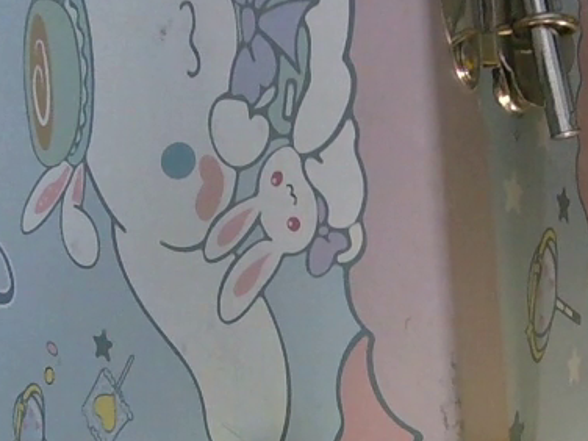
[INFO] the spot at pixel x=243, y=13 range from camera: 9 centimetres
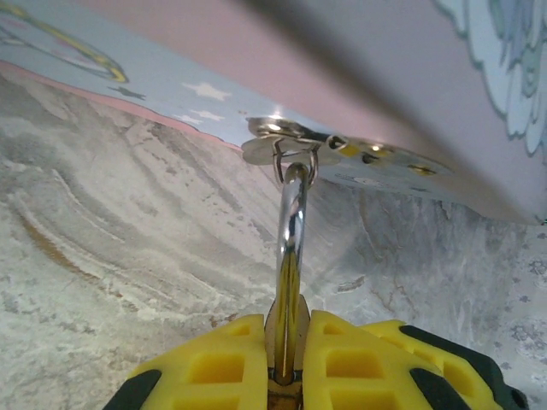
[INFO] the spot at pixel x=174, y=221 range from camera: 10 centimetres
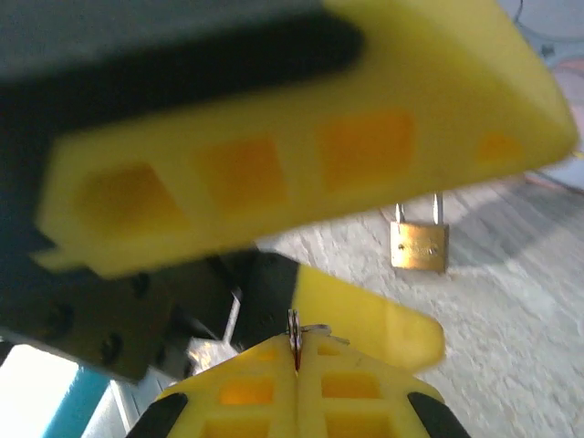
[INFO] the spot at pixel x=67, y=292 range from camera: 7 centimetres
